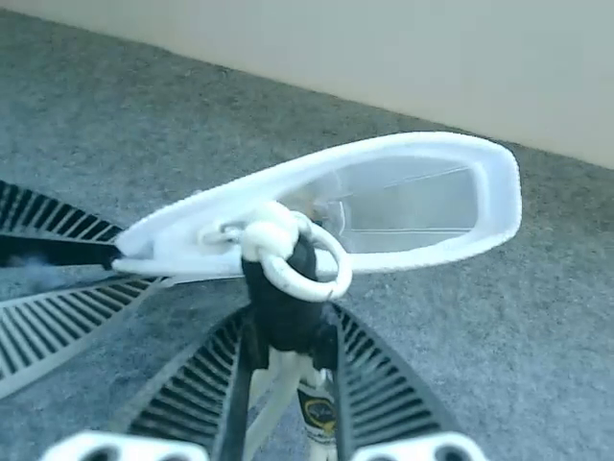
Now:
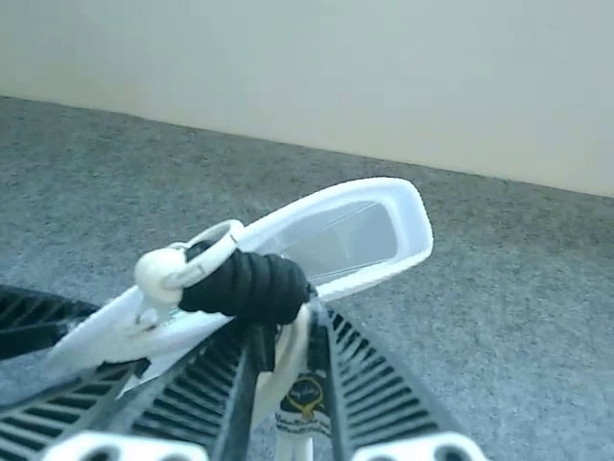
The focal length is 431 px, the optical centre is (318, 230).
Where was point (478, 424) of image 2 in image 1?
[495, 397]
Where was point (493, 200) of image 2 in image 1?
[532, 172]
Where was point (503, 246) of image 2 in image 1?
[537, 221]
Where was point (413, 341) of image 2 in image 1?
[436, 309]
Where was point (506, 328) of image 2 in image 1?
[532, 305]
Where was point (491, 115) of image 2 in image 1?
[543, 81]
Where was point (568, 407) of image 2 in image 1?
[588, 390]
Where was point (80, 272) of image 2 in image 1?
[105, 205]
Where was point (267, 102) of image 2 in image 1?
[304, 45]
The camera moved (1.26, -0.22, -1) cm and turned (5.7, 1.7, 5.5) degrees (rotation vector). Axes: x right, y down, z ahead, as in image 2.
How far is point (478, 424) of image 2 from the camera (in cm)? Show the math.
In image 1: (495, 397)
Lens distortion: small
Without the rotation = (495, 397) rotated by (-5.7, -1.7, -5.5) degrees = (505, 428)
Shift in x = 505 − 478 = 27 px
Pixels from centre = 505 − 318 = 187 px
Depth = (focal length × move right − pixels from centre × move ahead) ÷ shift = (431 × 1.26 − 187 × (-1)) ÷ 27 = (543.06 − (-187)) ÷ 27 = 730.06 ÷ 27 = 27.0 cm
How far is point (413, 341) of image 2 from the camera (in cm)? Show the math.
In image 1: (436, 309)
Lens distortion: small
Without the rotation = (436, 309) rotated by (-5.7, -1.7, -5.5) degrees = (434, 342)
Shift in x = 434 − 413 = 21 px
Pixels from centre = 434 − 318 = 116 px
Depth = (focal length × move right − pixels from centre × move ahead) ÷ shift = (431 × 1.26 − 116 × (-1)) ÷ 21 = (543.06 − (-116)) ÷ 21 = 659.06 ÷ 21 = 31.4 cm
